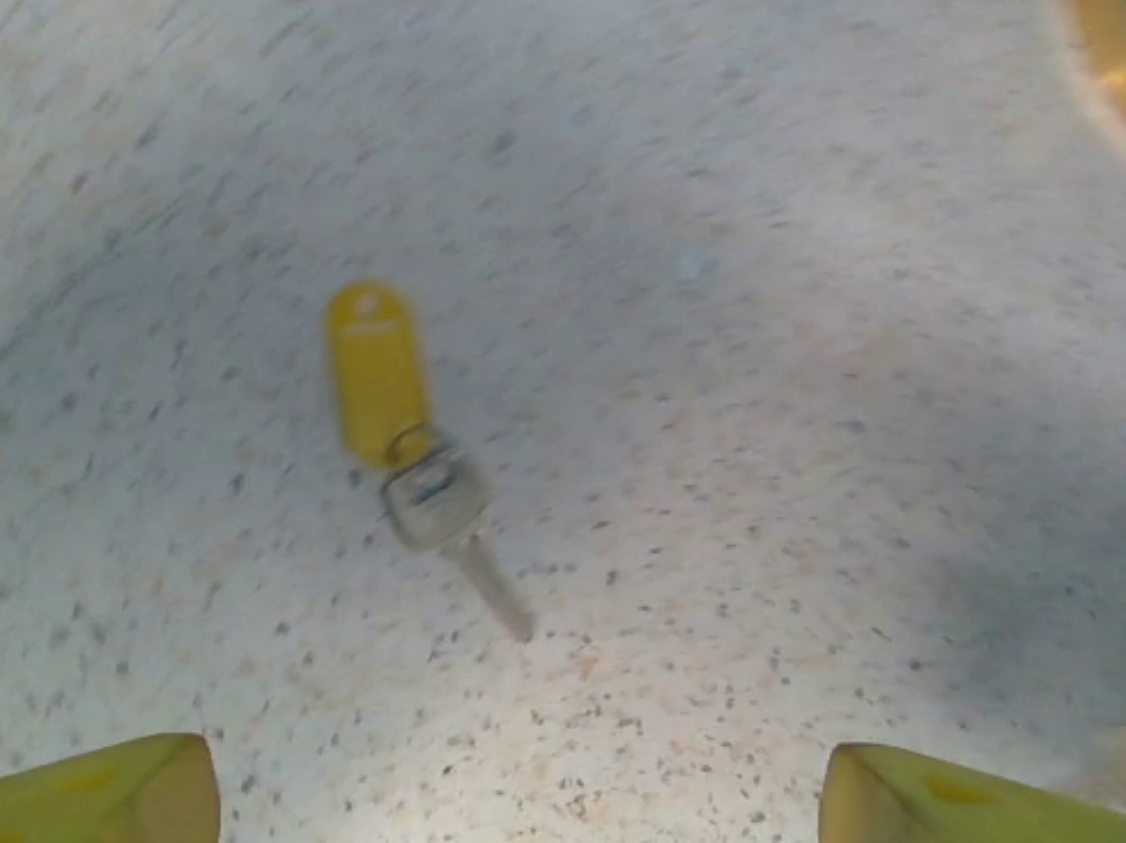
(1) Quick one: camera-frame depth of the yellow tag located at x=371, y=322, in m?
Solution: Roughly 0.227 m.
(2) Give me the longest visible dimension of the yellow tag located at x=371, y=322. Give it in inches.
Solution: Roughly 1.9 in.
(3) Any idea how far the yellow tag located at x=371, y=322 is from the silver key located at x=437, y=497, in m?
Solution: Roughly 0.047 m.
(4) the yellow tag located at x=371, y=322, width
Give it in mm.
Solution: Roughly 22 mm.
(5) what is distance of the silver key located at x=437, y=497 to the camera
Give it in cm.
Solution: Roughly 22.6 cm.
